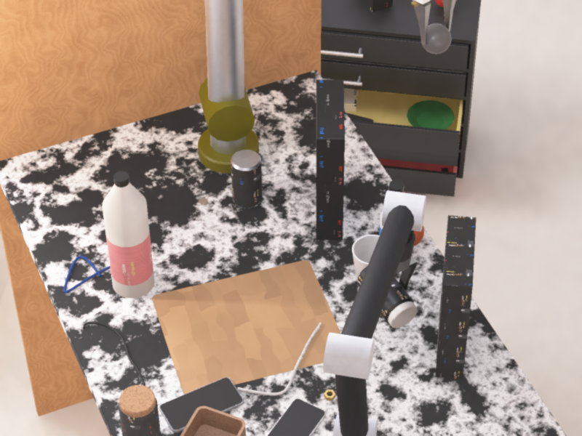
distance from camera to the box at (455, 296) - 9.9 ft
estimated 3D distance, the bottle at (128, 238) to pixel (435, 227) - 5.7 ft
the bottle at (128, 238) depth estimate - 10.6 ft
nearer to lens (pixel (435, 227) / pixel (332, 194)) - pixel (332, 194)
depth to pixel (229, 427) - 10.1 ft
pixel (416, 240) depth from viewpoint - 11.2 ft
pixel (414, 26) or pixel (141, 424) farther away - pixel (414, 26)
